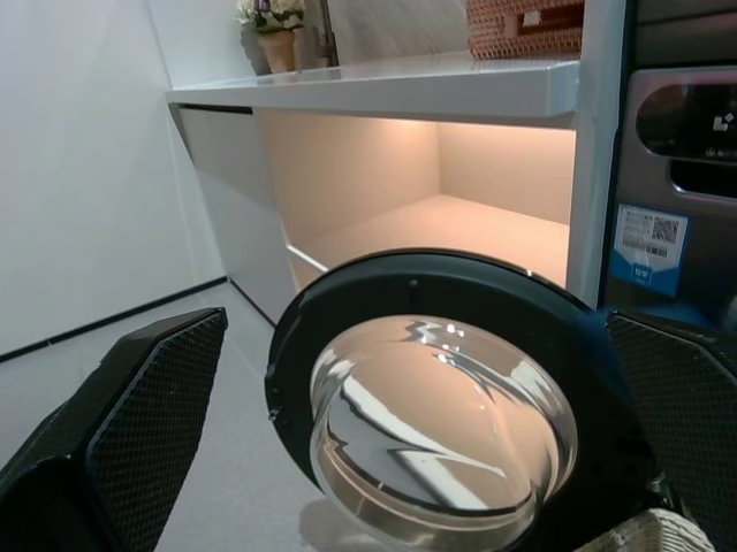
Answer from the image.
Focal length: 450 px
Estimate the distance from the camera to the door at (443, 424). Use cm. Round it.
45 cm
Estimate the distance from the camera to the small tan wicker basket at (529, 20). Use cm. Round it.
55 cm
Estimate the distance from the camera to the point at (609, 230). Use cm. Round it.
42 cm
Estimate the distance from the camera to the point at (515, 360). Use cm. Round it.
42 cm
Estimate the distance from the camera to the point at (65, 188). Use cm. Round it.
151 cm
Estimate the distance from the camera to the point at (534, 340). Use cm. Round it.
41 cm
